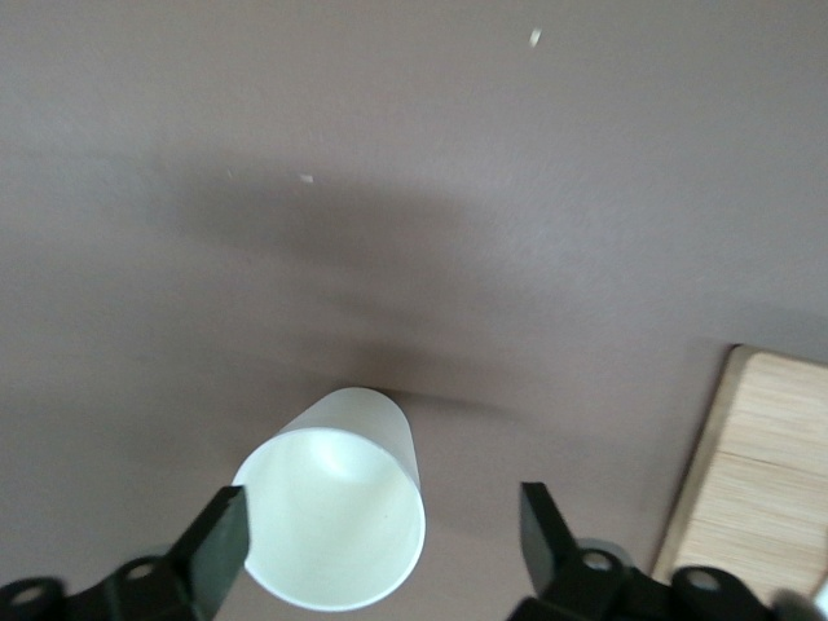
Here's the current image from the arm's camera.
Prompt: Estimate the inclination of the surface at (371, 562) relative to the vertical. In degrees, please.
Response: 12°

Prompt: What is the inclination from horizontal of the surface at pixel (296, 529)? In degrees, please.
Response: 77°

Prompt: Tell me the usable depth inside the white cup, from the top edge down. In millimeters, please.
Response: 77 mm

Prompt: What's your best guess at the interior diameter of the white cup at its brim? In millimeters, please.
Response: 71 mm

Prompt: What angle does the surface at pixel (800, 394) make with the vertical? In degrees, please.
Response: 89°

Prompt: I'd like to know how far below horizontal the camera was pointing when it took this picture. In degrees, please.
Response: 81°

